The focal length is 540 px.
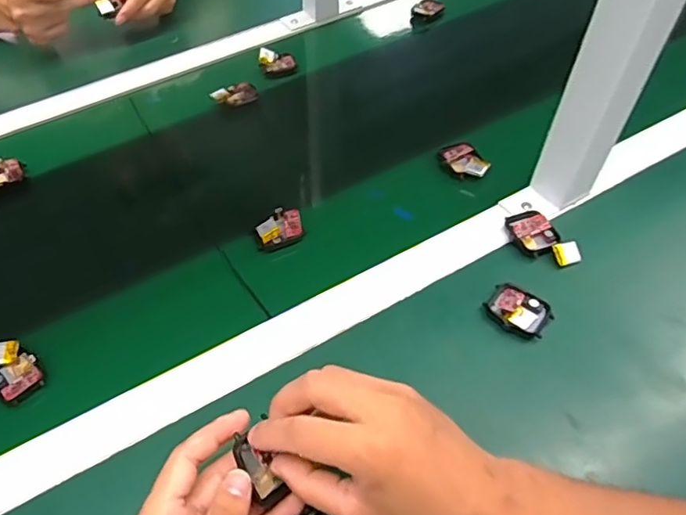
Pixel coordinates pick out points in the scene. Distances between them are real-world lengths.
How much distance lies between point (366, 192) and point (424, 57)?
0.295 metres

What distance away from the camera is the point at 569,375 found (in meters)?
0.435

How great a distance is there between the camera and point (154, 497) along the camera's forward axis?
11.87 inches

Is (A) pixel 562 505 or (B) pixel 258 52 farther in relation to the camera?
(B) pixel 258 52

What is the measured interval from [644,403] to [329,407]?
0.253 metres

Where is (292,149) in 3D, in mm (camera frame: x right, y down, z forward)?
(-105, -216, 1056)

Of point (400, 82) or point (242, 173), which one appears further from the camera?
point (242, 173)

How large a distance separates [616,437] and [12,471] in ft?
1.613

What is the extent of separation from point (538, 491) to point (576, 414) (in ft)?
0.403

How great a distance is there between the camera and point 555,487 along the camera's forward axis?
1.037 ft

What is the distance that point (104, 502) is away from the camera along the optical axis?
37.1cm

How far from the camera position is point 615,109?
448 millimetres

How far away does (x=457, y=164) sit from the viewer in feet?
1.873

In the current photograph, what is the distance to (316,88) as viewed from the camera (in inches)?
33.84

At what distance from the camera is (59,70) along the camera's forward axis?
737mm

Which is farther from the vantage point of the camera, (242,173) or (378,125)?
(242,173)

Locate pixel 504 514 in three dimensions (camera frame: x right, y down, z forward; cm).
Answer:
(8.0, 13.1, 29.9)

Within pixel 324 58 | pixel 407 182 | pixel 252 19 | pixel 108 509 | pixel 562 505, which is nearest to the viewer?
pixel 562 505

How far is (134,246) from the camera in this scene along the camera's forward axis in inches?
42.41

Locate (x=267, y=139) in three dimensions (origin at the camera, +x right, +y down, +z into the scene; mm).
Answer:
(-152, -235, 1050)

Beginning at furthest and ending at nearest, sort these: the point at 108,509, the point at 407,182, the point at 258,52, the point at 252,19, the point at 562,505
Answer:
the point at 252,19 > the point at 258,52 > the point at 407,182 > the point at 108,509 > the point at 562,505

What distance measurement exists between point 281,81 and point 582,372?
1.545ft

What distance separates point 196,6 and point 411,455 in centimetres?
93.3
